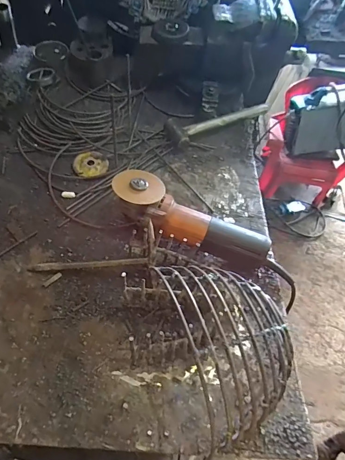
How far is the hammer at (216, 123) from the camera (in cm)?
76.5
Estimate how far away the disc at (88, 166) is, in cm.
71.5
